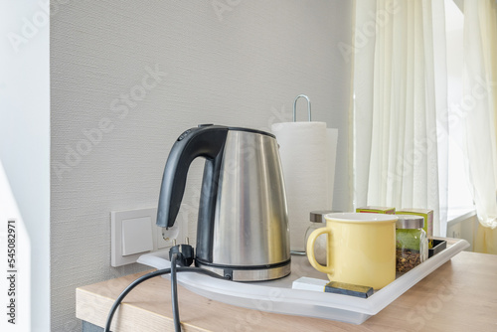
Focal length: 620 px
### How far away from the viewer does the electric kettle sit?
[1] 0.87 m
[2] 1.56 m
1

### Can you tell how far the white plastic tray is from the camera?
[1] 1.44 m
[2] 0.77 m
2

### I'd like the distance from the camera to the green glass jar seen at (410, 243).
[1] 0.93 m
[2] 0.58 m
1

### Is the paper towel roll located more distant from the camera compared to the black kettle handle seen at (181, 165)?
[1] No
[2] Yes
2

### For this image, determine the depth of the yellow ceramic mug.
[1] 0.84 m
[2] 1.72 m
1

